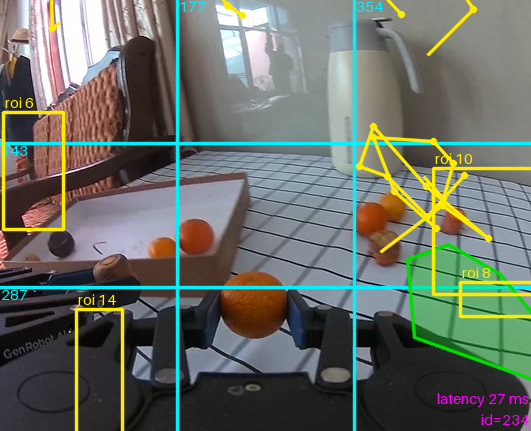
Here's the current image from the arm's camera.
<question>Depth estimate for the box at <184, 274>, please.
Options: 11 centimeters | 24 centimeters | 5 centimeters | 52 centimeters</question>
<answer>24 centimeters</answer>
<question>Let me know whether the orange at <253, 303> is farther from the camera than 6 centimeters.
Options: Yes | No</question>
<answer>Yes</answer>
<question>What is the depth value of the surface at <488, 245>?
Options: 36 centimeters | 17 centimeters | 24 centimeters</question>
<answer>24 centimeters</answer>
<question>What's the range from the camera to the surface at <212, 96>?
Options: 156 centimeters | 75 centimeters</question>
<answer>75 centimeters</answer>
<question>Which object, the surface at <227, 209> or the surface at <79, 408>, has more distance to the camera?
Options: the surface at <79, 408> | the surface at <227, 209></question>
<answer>the surface at <227, 209></answer>
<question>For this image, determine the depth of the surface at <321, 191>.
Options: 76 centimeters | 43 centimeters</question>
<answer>43 centimeters</answer>
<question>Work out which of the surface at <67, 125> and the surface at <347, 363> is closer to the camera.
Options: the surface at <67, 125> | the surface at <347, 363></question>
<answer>the surface at <347, 363></answer>
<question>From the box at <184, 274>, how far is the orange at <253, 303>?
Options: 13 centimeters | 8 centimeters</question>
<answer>13 centimeters</answer>
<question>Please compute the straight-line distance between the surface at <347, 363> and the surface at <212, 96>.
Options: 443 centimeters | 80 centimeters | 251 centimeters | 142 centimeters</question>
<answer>80 centimeters</answer>
